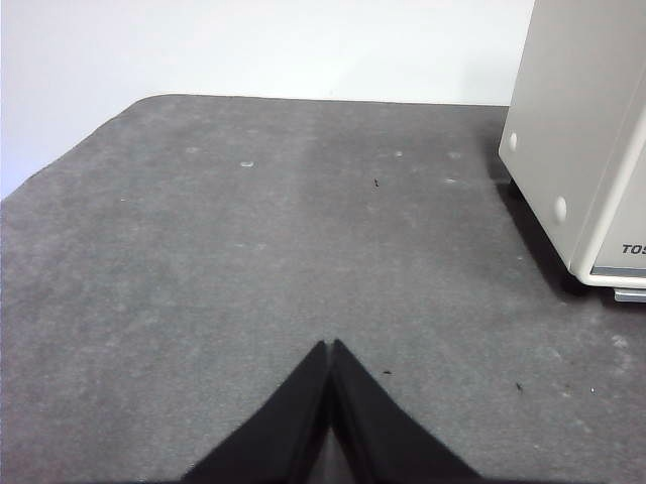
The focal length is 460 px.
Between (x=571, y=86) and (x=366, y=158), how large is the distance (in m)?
0.246

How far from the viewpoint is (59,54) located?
2.187 ft

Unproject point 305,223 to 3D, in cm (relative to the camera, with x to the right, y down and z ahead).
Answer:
(-2.2, -1.7, 40.4)

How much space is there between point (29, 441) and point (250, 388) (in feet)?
0.360

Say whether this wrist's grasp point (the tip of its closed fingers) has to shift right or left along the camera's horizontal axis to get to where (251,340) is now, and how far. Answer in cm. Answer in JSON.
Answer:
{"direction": "left", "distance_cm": 5.0}

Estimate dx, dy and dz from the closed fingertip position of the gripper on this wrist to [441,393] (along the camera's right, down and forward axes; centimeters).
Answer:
(6.1, 5.5, 13.3)

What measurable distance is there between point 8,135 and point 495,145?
2.421 feet

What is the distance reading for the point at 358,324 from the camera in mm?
300

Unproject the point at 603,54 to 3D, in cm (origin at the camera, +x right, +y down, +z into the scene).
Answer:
(16.1, -11.2, 27.3)

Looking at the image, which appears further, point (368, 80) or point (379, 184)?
point (368, 80)

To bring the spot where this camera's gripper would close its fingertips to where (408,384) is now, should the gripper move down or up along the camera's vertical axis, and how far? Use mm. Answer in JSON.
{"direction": "down", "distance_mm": 51}

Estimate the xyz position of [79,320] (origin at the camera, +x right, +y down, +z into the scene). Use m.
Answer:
(-0.163, 0.050, 0.298)

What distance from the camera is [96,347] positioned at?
0.280 m

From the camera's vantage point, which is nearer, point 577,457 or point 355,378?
point 355,378

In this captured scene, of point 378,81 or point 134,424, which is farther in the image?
point 378,81

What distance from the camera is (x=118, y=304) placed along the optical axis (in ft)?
1.022

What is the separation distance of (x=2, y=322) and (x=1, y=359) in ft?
0.117

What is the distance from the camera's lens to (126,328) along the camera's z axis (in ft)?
0.962

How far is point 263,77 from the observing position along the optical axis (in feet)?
2.236

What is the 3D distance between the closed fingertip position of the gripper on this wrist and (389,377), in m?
0.152

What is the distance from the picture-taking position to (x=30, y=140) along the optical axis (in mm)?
739

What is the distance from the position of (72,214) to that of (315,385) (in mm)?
388

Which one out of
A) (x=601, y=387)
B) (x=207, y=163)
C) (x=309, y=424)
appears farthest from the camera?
(x=207, y=163)

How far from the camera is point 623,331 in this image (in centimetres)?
30.0

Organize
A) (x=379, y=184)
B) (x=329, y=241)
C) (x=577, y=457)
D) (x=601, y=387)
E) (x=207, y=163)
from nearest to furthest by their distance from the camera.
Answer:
(x=577, y=457) < (x=601, y=387) < (x=329, y=241) < (x=379, y=184) < (x=207, y=163)

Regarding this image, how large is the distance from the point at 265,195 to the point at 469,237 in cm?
19.5

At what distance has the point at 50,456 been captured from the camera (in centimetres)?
22.0
